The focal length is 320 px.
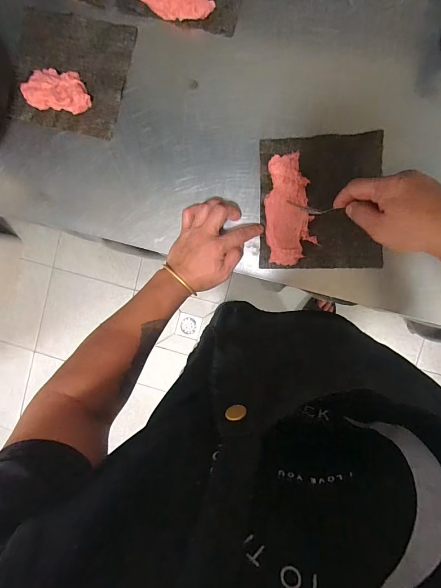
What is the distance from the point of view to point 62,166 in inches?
21.57

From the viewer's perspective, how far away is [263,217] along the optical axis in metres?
0.50

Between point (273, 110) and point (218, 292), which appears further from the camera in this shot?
point (218, 292)

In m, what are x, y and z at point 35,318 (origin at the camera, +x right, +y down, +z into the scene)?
(-0.842, 0.112, 1.451)

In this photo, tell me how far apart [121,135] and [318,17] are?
35.0 cm

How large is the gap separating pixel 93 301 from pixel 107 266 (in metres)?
0.17

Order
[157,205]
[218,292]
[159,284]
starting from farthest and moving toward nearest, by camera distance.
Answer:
1. [218,292]
2. [157,205]
3. [159,284]

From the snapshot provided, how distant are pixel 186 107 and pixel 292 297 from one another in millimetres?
899

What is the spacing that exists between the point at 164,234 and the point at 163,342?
2.874ft

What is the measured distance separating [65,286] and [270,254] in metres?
1.19

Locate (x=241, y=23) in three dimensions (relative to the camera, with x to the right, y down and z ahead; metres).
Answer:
(0.033, -0.417, 0.491)

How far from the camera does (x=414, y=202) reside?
32.8cm

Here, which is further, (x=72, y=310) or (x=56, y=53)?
(x=72, y=310)

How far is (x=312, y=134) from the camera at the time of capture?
1.627 feet

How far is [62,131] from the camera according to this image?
53.8 cm

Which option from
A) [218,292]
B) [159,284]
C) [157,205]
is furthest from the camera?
[218,292]

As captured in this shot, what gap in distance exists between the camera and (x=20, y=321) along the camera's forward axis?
1.49 m

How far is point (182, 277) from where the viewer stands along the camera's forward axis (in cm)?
47.0

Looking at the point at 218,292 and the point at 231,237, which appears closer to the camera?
the point at 231,237

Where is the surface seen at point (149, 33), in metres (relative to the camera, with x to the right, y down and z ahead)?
(-0.114, -0.418, 0.510)

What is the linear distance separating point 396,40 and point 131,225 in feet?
1.59

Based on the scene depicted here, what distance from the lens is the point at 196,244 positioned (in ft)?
1.52

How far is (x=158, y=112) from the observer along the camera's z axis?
1.682ft
